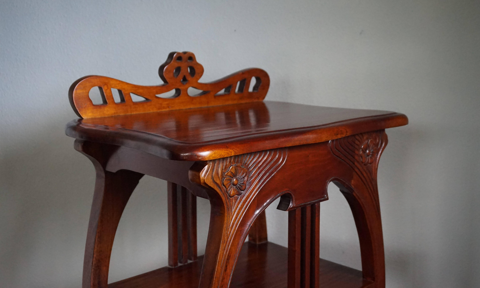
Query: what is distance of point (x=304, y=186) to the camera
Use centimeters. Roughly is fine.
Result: 113 centimeters
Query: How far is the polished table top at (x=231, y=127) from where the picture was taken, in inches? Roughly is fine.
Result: 43 inches
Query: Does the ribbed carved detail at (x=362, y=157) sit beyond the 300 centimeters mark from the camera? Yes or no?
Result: No
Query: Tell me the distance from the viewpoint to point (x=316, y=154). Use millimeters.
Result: 1145 millimeters
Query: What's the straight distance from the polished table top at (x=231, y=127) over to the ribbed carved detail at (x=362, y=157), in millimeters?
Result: 276 millimeters
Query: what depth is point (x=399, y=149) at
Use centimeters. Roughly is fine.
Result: 165 centimeters
